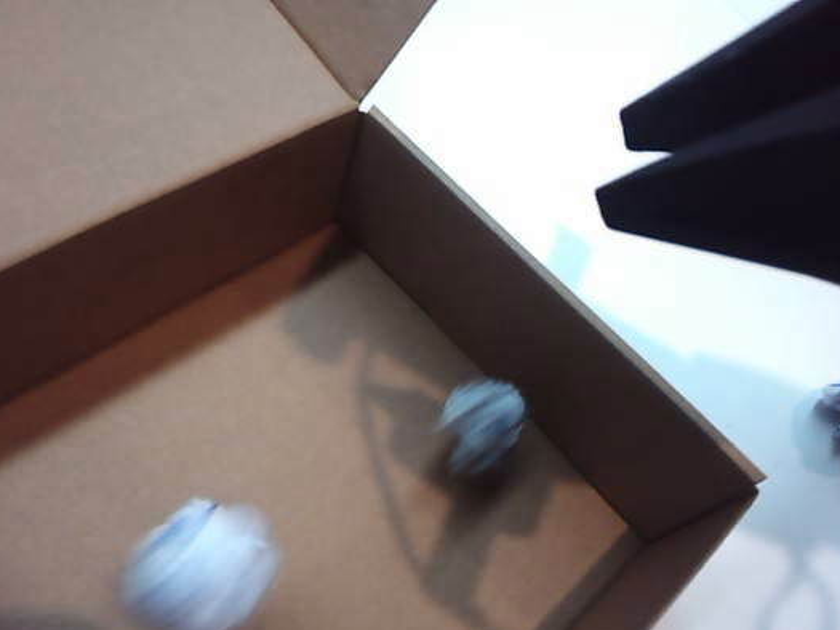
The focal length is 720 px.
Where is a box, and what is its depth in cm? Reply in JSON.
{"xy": [144, 275], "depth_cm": 26.1}
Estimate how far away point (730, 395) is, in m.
0.321
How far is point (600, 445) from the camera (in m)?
0.272
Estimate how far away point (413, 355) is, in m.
0.298
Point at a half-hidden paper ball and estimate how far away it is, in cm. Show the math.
Location: (487, 408)
Edges: (482, 379), (482, 472)
Apparent size = 472 − 379 = 93 px
Physical size ≈ 3.6 cm
Distance from the camera = focal length × physical size ÷ apparent size = 720 × 3.6 ÷ 93 = 27.9 cm
